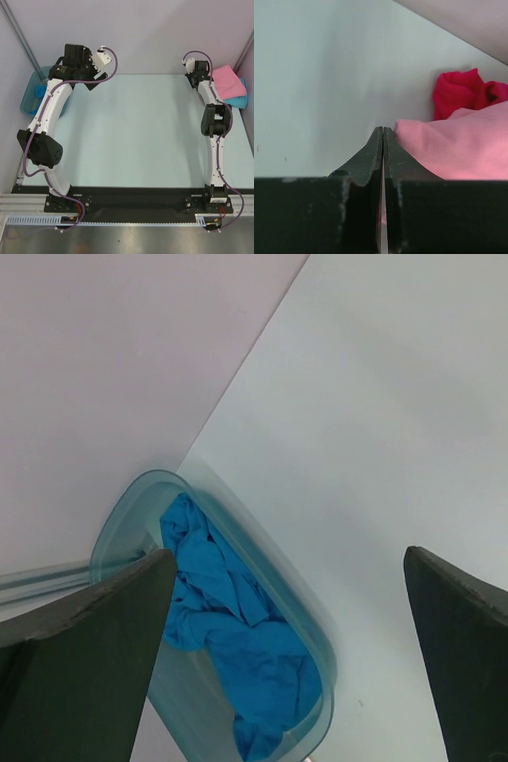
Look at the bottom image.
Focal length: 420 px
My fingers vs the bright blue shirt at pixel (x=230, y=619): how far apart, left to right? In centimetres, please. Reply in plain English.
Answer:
Measured sideways from the fingers, the position of the bright blue shirt at pixel (x=230, y=619) is 7 cm left.
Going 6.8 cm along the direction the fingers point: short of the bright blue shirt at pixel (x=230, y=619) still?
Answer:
Yes.
